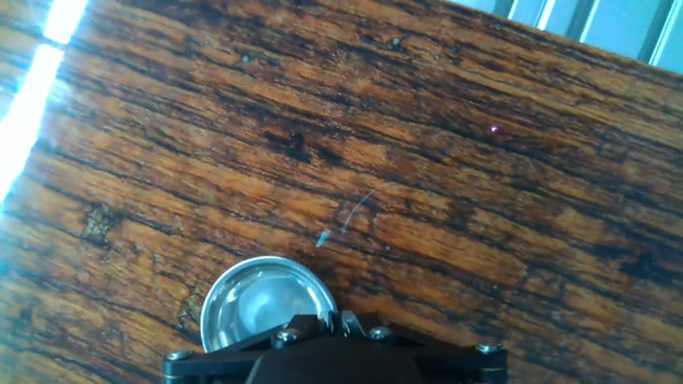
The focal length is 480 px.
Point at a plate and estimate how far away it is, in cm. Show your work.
Location: (254, 305)
Opposite edges: (201, 312), (321, 282)
Size in the image = √((321 − 201)² + (312 − 282)²) = 124 px
Real size ≈ 6.1 cm
Depth = focal length × real size / size in the image = 480 × 6.1 / 124 = 23.6 cm
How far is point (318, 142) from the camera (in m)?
0.27
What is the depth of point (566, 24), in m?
0.26
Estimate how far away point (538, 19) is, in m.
0.26
